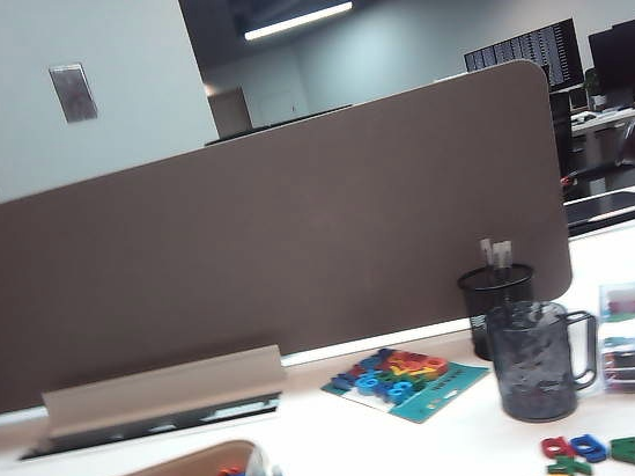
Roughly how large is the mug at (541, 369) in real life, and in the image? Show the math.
Actual size ≈ 11.5 cm
Opposite edges: (540, 302), (543, 420)
Apparent size = √((543 − 540)² + (420 − 302)²) = 118 px
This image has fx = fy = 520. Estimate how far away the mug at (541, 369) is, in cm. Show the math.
Depth = focal length × actual size / apparent size = 520 × 11.5 / 118 = 50.7 cm
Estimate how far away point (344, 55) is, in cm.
494.5
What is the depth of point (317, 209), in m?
0.723
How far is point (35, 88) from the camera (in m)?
2.434
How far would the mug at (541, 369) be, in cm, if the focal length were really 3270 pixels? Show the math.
Depth = focal length × actual size / apparent size = 3270 × 11.5 / 118 = 318.7 cm
